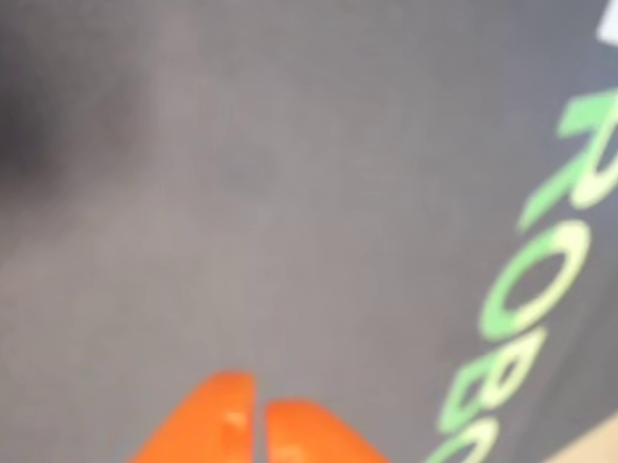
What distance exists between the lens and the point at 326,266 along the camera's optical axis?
0.604ft

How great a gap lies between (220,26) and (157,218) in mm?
58

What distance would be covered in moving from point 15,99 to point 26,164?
1.6 cm

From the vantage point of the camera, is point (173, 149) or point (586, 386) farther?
point (586, 386)

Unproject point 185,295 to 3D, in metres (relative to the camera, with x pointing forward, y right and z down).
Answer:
(0.150, -0.043, 0.022)

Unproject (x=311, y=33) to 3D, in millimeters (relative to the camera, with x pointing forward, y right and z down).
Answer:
(131, 0, -59)

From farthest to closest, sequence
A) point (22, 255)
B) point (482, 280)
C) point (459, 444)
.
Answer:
point (459, 444) > point (482, 280) > point (22, 255)

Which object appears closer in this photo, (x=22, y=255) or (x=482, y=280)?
(x=22, y=255)

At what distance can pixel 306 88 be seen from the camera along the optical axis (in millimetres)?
139

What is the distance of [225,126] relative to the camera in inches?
5.06

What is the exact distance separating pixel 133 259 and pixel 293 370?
4.03 inches

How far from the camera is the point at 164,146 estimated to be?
0.121m

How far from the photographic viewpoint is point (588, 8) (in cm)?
19.9

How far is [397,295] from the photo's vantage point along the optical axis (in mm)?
222

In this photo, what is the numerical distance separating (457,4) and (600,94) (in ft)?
0.391

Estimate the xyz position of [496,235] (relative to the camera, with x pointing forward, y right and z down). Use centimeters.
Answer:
(24.7, 9.5, 0.2)

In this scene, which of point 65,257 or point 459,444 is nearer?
point 65,257

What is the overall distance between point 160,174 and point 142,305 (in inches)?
1.85

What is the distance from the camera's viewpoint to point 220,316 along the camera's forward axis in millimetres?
164

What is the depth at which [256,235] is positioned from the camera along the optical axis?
156 mm

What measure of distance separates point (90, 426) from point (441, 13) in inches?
7.48

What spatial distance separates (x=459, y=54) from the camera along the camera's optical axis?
6.69 inches

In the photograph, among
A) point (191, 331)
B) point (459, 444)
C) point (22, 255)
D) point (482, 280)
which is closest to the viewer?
point (22, 255)
